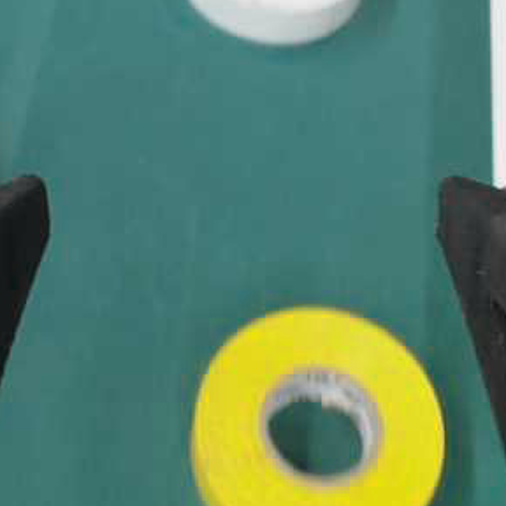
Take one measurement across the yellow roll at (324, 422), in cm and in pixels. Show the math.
Real size ~ 7.2 cm
Endpoints: (194, 422), (441, 422)
Size in pixels = 441 - 194 = 247 px
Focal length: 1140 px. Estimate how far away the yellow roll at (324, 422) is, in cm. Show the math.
Distance from the camera = focal length * real size / size in pixels = 1140 * 7.2 / 247 = 33.2 cm
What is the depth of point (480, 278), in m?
0.14
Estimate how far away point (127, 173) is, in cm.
38.7
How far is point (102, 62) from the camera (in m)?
0.41
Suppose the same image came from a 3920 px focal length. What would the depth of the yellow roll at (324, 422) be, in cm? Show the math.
Distance from the camera = focal length * real size / size in pixels = 3920 * 7.2 / 247 = 114.3 cm
